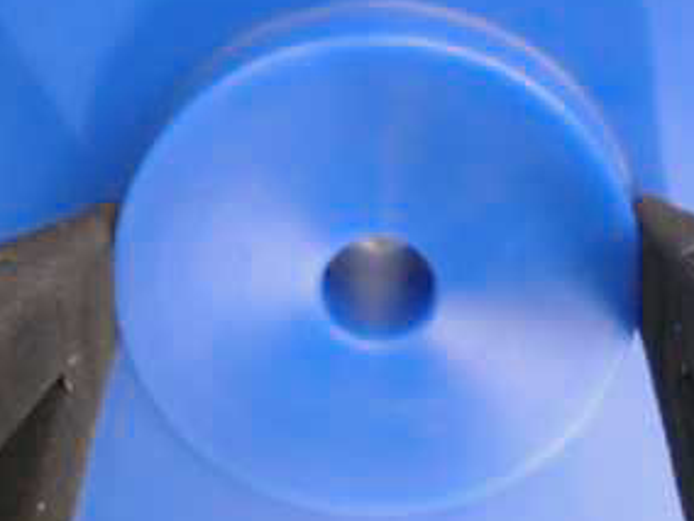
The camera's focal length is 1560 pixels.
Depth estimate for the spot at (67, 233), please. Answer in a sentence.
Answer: It's about 14.8 centimetres away.
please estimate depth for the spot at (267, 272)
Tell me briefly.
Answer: Estimated at 14.8 centimetres.
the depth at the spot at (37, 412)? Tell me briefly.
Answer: Close to 14.3 centimetres.
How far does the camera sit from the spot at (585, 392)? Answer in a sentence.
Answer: I'd say 14.9 centimetres.
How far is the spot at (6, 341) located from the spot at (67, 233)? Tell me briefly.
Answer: Somewhere around 2.3 centimetres.
